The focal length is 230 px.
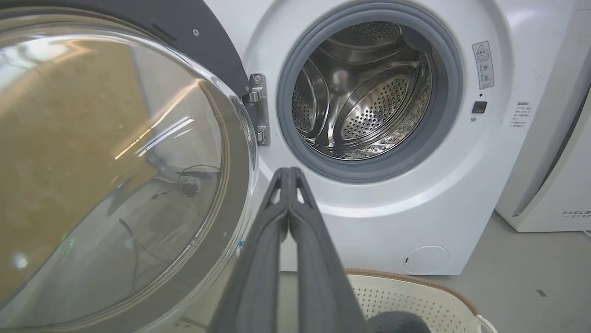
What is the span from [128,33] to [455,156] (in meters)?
0.549

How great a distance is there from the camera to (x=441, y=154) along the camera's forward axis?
1.480ft

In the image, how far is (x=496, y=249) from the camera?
0.687 m

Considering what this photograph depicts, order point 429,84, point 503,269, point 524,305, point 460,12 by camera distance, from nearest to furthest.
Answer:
point 460,12 → point 429,84 → point 524,305 → point 503,269

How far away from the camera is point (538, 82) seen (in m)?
0.354

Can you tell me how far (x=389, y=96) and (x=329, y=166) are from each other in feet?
1.402

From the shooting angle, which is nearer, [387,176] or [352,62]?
[387,176]

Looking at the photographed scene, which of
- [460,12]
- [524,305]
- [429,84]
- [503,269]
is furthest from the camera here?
[503,269]

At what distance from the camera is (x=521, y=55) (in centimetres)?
34.0

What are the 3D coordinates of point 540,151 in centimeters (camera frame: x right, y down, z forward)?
(74.1, -2.7, 63.1)

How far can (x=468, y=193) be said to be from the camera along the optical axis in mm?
463

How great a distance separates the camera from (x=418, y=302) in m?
0.463

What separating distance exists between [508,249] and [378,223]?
1.760 feet

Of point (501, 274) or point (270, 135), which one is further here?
point (501, 274)

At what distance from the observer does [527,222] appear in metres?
0.695

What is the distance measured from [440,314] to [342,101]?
63.4cm

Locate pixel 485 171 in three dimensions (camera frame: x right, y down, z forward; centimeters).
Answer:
(38.5, 2.2, 43.6)

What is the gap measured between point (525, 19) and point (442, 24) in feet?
0.397

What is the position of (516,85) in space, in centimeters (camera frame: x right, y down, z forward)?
(38.0, -12.7, 36.0)

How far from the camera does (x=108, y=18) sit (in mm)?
191

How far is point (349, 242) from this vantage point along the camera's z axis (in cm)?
54.9

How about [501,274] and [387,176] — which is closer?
[387,176]

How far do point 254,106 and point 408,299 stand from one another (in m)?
0.509
